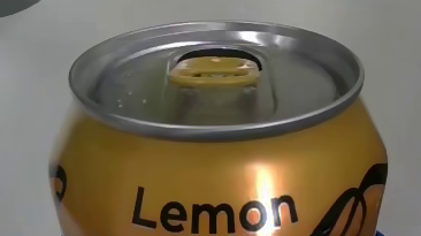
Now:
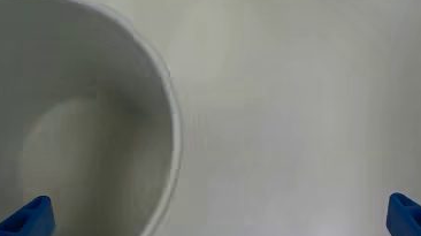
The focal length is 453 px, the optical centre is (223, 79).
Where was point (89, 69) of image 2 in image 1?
out of view
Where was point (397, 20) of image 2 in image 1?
out of view
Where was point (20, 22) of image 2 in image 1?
out of view
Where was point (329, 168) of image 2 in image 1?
[269, 17]
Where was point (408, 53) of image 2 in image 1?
out of view
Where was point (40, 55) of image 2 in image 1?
out of view
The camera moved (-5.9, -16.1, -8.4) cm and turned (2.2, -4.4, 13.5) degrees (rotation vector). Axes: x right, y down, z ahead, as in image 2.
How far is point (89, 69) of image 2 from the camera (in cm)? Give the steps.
Same point in image 1: out of view, so can't triangulate
Estimated depth ≈ 44.0 cm
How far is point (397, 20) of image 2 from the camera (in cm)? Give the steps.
Same point in image 1: out of view, so can't triangulate
Estimated depth ≈ 59.2 cm
